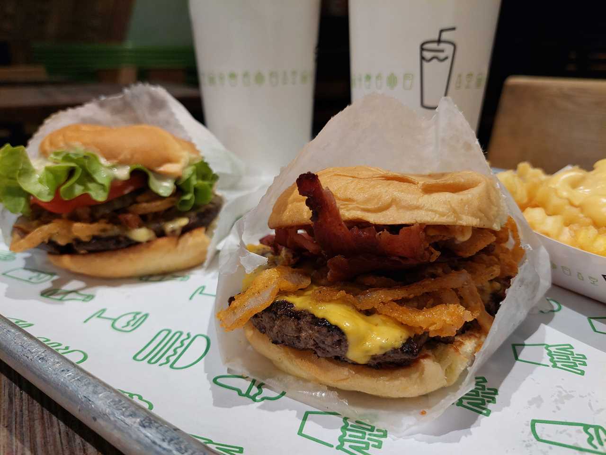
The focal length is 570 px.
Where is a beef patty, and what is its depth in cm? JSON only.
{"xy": [154, 225], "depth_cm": 34.8}
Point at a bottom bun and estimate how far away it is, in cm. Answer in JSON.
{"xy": [373, 378], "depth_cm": 22.5}
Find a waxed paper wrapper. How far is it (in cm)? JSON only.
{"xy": [391, 152], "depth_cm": 29.3}
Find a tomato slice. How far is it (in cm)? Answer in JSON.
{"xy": [88, 200], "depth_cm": 33.8}
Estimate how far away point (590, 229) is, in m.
0.292
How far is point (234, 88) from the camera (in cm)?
45.8
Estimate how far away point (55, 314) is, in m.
0.300
